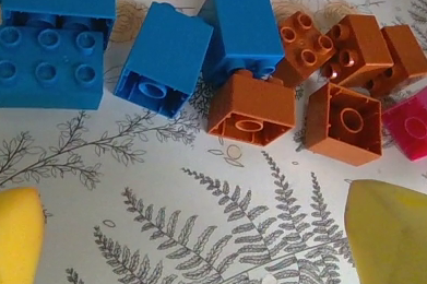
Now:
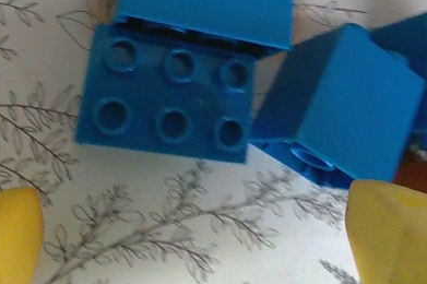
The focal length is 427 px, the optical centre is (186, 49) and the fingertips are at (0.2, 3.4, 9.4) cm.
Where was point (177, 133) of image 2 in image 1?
[50, 77]
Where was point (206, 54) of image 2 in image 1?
[67, 32]
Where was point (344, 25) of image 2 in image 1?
[153, 2]
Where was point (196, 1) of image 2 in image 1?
out of view
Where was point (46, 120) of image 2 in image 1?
out of view
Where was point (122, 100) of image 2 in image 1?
[12, 61]
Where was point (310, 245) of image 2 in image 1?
[172, 158]
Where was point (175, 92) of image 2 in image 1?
[47, 54]
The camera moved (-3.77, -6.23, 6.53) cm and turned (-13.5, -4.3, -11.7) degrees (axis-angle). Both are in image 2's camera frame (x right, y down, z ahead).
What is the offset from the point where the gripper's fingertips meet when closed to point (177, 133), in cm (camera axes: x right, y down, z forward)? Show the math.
Match in image 1: (50, 77)
Lens distortion: small
With the camera's turn undone = (50, 77) rotated by (13.5, 4.3, 11.7) degrees = (90, -48)
Parallax in y = -48 - 133 = -181 px
Pixels from centre = -48 - 49 = -97 px
Depth = (focal length × move down - pixels from centre × move ahead) / parallax = (427 × (-6.23) - (-97) × 6.53) / (-181) = (-2660.21 - (-633.41)) / (-181) = -2026.8 / (-181) = 11.2 cm
Right of the camera = (x - centre x) × depth / focal length = (177 - 186) × 11.2 / 427 = -0.2 cm
Down from the camera = (y - centre y) × depth / focal length = (133 - 49) × 11.2 / 427 = 2.2 cm
Offset = (right, down, depth) - fingertips = (-0.2, 2.2, 11.2) - (0.2, 3.4, 9.4) = (-0.4, -1.2, 1.8) cm
Between the fingers? no
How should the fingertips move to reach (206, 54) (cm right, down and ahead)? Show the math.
Match in image 1: (67, 32)
Lens distortion: small
With the camera's turn undone = (67, 32) rotated by (13.5, 4.3, 11.7) degrees = (113, -91)
Parallax in y = -91 - 54 = -145 px
Pixels from centre = -91 - 49 = -140 px
Depth = (focal length × move down - pixels from centre × move ahead) / parallax = (427 × (-6.23) - (-140) × 6.53) / (-145) = (-2660.21 - (-914.2)) / (-145) = -1746.01 / (-145) = 12.0 cm
Right of the camera = (x - centre x) × depth / focal length = (206 - 186) × 12.0 / 427 = 0.6 cm
Down from the camera = (y - centre y) × depth / focal length = (54 - 49) × 12.0 / 427 = 0.1 cm
Offset = (right, down, depth) - fingertips = (0.6, 0.1, 12.0) - (0.2, 3.4, 9.4) = (0.4, -3.3, 2.6) cm
Between the fingers? no
